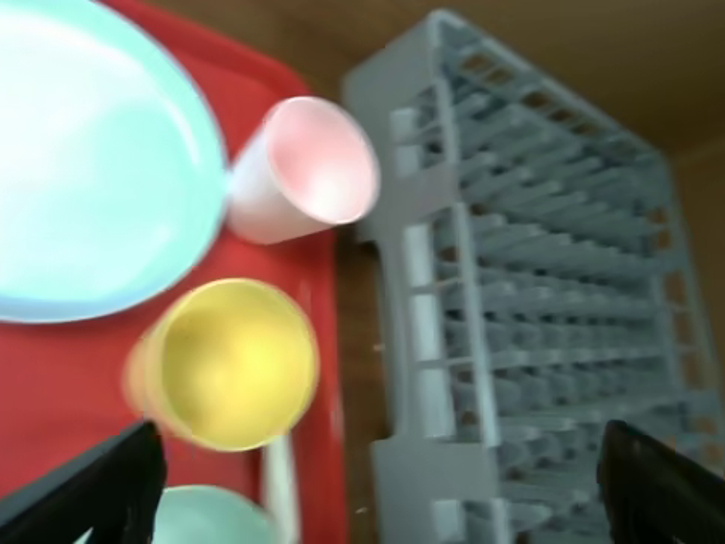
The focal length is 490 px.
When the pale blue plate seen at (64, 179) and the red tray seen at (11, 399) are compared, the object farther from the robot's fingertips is the pale blue plate.
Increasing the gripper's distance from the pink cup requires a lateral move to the right.
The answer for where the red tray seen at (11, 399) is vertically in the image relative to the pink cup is down.
